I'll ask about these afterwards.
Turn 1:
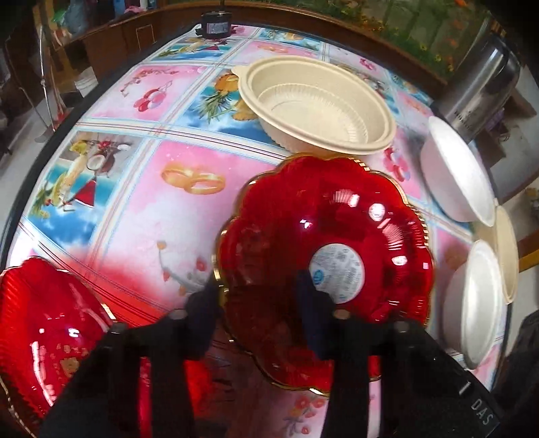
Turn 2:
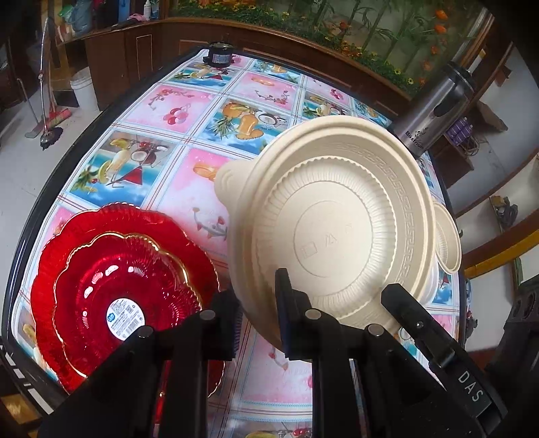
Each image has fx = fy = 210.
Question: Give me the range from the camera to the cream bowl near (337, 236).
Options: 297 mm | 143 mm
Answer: 143 mm

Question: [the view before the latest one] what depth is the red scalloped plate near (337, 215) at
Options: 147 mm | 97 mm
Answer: 147 mm

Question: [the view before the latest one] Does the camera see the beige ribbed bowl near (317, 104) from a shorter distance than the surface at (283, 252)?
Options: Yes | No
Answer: No

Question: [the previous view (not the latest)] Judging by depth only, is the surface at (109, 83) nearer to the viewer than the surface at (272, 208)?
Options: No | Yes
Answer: No

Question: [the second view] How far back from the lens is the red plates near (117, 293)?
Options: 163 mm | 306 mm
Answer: 163 mm

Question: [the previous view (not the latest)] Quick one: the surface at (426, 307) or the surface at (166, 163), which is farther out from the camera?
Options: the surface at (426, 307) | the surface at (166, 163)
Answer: the surface at (166, 163)

